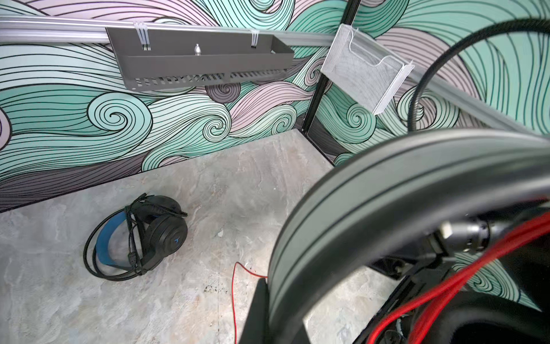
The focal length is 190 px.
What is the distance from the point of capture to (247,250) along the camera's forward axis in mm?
562

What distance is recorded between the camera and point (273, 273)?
0.08 metres

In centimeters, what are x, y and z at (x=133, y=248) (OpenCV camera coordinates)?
(-32.0, 15.6, 44.9)

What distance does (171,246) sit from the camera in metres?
0.48

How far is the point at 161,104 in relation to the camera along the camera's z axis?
572 millimetres

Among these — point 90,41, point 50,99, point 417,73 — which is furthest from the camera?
point 417,73

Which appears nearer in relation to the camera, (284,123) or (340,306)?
(340,306)

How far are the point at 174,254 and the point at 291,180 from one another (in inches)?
17.98

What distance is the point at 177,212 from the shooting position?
51.3cm

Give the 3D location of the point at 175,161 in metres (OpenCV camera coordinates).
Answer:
(-0.358, -0.053, 0.726)

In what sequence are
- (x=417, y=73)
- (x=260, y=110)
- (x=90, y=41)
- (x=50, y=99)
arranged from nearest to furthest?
(x=90, y=41) → (x=50, y=99) → (x=417, y=73) → (x=260, y=110)

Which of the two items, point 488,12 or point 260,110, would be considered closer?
point 488,12

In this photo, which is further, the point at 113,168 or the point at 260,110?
the point at 260,110

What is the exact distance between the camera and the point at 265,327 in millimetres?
64

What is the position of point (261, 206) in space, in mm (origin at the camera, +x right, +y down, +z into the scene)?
(-31, 95, 665)

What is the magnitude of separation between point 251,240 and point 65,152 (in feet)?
1.80

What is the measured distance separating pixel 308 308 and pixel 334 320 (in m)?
0.56

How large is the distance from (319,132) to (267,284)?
0.96 metres

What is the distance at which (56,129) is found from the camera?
47.2 cm

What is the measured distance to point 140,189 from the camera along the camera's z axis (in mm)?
611

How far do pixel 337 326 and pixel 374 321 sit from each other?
4.38 inches

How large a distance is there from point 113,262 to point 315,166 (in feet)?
2.39

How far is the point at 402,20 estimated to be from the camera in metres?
0.59
